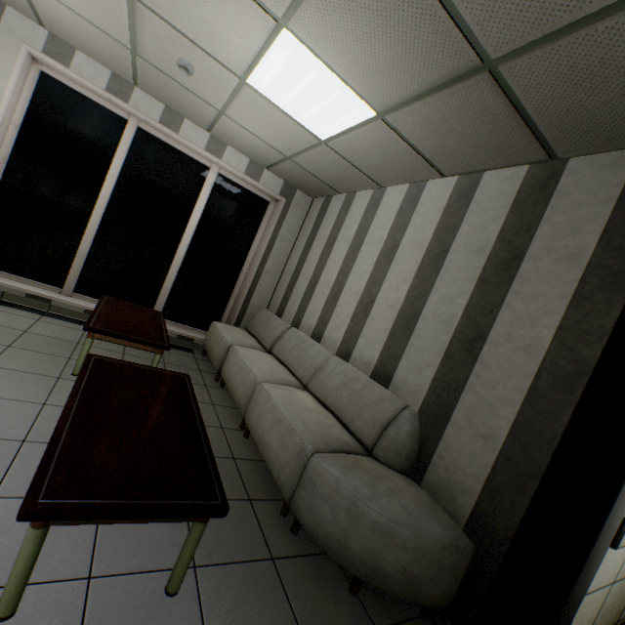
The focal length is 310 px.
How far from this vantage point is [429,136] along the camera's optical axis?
268 centimetres

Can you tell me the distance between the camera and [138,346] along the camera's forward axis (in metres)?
3.27

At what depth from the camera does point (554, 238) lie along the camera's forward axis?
220 cm

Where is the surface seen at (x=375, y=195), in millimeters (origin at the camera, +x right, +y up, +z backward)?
(838, 1552, -4156)

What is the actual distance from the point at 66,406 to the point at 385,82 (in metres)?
2.98

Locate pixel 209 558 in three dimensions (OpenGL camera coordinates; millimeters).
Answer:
(-599, -1427, -1815)

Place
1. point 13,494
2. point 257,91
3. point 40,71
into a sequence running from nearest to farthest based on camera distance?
point 13,494, point 257,91, point 40,71

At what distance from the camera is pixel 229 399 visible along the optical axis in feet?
13.2

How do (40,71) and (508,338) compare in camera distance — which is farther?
(40,71)

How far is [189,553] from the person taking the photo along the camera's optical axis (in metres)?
1.53

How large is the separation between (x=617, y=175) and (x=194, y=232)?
5.04 meters

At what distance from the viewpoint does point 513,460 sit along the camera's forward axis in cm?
197

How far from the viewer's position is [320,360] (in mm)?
3721

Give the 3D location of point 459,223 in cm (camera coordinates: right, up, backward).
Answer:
(137, 83, -290)

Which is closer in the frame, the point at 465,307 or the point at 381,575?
the point at 381,575

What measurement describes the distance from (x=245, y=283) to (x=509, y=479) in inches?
182

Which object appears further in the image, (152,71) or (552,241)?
(152,71)

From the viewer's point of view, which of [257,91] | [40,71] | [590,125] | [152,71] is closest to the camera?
[590,125]

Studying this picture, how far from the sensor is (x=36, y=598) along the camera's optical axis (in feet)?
4.33

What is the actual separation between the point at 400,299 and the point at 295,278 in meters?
2.45

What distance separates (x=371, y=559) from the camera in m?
1.89

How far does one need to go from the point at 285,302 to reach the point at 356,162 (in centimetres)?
247

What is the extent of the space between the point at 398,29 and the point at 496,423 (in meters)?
2.55
